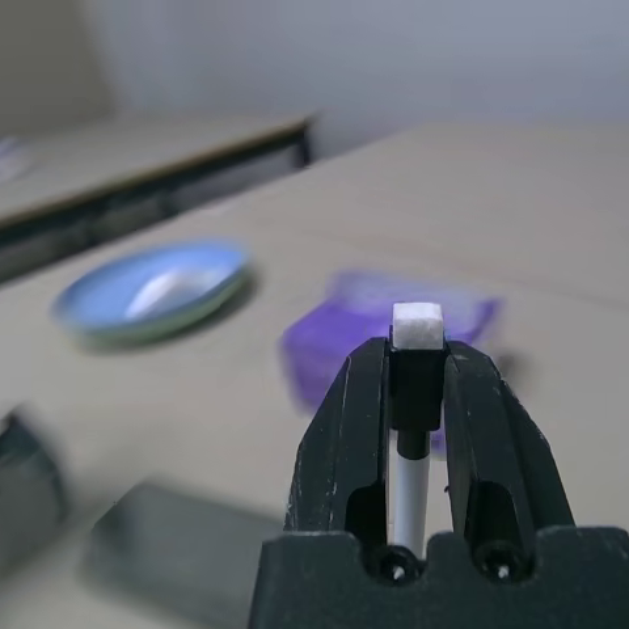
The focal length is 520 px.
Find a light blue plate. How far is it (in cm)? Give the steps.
Position in the image: (92, 308)
Opposite edges: (61, 322), (246, 264)
Span in pixels = sqrt((246 - 61)^2 + (322 - 264)^2) = 194 px
Real span: about 18.3 cm
Distance from the camera = focal length * real span / span in pixels = 520 * 18.3 / 194 = 49.1 cm
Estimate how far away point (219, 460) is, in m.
0.335
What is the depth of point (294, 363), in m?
0.358
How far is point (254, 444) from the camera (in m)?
0.344
